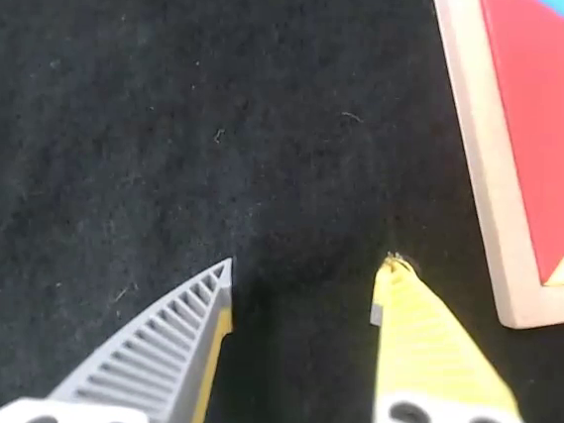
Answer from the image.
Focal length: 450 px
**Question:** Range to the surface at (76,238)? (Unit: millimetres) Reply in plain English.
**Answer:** About 133mm from the camera.

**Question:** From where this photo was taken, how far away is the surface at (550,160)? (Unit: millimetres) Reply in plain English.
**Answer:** I'd say 137mm.

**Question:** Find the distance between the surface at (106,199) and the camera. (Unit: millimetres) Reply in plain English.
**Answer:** About 134mm from the camera.

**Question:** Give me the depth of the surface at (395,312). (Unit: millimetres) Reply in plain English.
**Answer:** I'd estimate 105mm.

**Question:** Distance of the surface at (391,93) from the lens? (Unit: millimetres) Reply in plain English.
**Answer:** Approximately 140mm.

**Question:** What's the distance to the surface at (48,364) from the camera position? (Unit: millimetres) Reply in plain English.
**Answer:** The camera is 131mm from the surface at (48,364).

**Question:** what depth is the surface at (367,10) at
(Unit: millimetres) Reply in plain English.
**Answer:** The depth is 142mm.

